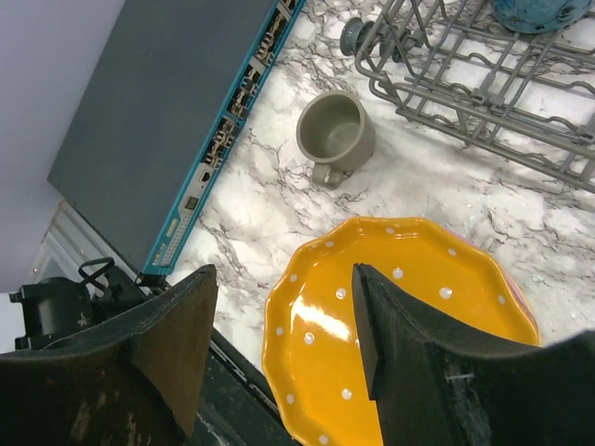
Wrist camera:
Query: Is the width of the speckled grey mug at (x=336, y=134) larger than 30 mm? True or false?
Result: true
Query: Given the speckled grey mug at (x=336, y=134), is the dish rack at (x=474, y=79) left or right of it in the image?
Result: right
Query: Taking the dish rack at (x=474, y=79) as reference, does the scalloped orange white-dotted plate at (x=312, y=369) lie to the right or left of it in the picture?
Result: left
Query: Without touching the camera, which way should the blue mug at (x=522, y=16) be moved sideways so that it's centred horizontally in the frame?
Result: left
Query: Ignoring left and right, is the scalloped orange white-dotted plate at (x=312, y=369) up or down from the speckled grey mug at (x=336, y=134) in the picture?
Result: down
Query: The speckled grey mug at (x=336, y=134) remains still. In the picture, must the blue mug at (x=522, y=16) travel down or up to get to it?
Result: down
